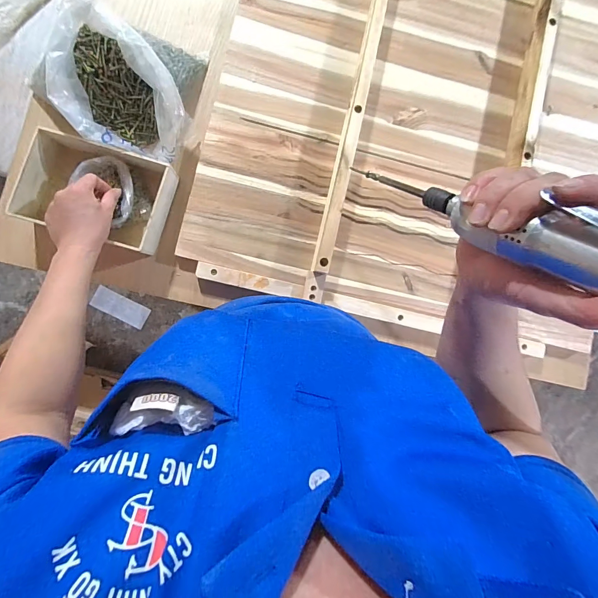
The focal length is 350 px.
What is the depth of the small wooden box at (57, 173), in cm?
53.7
